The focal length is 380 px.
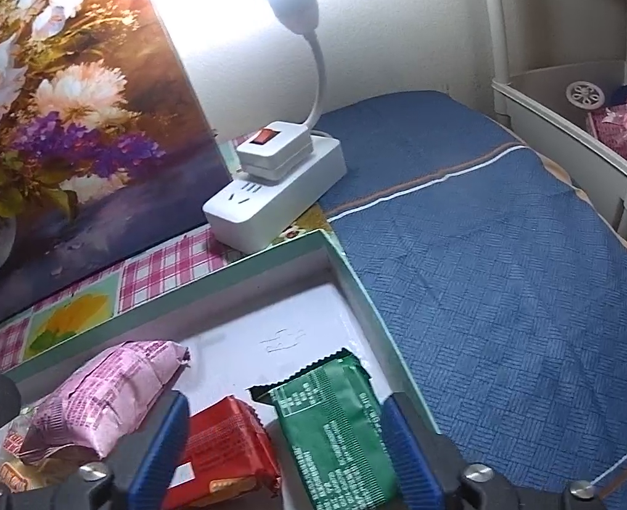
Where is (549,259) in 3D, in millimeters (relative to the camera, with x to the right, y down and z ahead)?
(144, -1, 199)

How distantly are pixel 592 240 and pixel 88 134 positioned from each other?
37.4 centimetres

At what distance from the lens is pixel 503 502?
0.198 ft

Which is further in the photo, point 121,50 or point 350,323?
point 121,50

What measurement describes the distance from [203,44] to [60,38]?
0.514ft

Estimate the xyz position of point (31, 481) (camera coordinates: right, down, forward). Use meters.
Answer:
(-0.130, 0.102, 0.115)

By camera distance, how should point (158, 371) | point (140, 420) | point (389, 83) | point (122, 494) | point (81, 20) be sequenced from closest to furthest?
point (122, 494) → point (140, 420) → point (158, 371) → point (81, 20) → point (389, 83)

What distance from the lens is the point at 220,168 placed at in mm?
291

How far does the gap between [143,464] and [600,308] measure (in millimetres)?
225

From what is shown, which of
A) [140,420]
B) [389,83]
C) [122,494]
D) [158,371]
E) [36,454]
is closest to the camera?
[122,494]

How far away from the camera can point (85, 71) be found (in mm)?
233

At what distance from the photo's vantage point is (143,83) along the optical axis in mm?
249

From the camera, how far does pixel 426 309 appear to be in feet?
0.653

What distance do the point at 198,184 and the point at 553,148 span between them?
0.342 m

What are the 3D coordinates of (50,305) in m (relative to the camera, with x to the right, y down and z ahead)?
(-0.251, 0.043, 0.298)

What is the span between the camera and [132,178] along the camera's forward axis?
279 mm

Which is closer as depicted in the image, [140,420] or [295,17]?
[140,420]

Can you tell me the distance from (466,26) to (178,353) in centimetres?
44.9

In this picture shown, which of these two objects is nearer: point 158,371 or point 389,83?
point 158,371

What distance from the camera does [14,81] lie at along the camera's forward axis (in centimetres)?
21.7

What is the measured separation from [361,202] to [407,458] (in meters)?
0.210

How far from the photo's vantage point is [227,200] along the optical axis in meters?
0.266

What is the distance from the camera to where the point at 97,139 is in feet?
0.850
